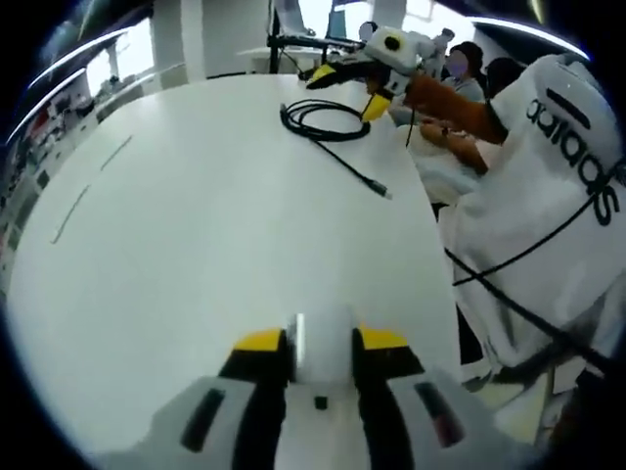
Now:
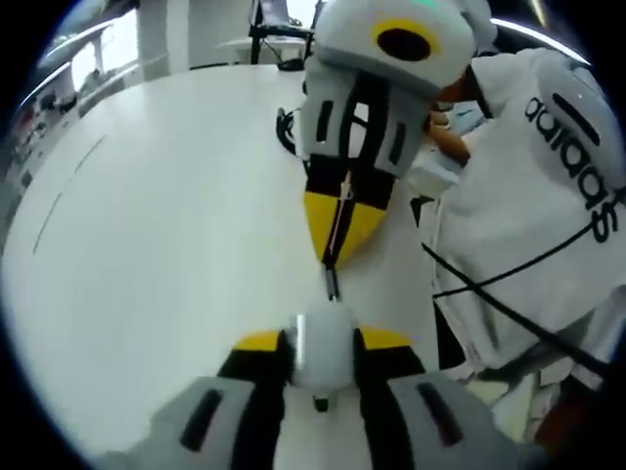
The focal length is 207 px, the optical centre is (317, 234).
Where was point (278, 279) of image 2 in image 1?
[309, 266]
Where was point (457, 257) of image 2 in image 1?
[472, 256]
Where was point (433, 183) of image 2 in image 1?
[450, 188]
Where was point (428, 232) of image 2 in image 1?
[447, 235]
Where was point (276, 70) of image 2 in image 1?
[296, 79]
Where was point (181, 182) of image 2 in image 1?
[211, 179]
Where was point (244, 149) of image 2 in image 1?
[271, 151]
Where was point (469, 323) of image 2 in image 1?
[485, 321]
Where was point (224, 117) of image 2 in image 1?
[249, 122]
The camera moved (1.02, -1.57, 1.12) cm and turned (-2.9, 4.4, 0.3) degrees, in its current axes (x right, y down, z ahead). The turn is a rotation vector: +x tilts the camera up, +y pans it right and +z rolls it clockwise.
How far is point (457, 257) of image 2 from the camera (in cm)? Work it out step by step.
Same point in image 1: (472, 256)
Lens distortion: too large to triangulate
Depth by eye ≈ 26.3 cm
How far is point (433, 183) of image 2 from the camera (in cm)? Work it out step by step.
Same point in image 1: (450, 188)
Lens distortion: too large to triangulate
Depth by eye ≈ 41.6 cm
